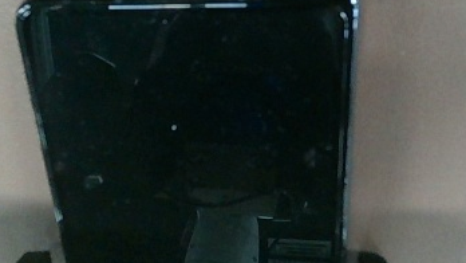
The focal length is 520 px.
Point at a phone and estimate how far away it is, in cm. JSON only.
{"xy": [192, 102], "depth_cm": 11.4}
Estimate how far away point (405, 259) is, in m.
0.141
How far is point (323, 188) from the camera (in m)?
0.121
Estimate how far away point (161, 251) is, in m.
0.131
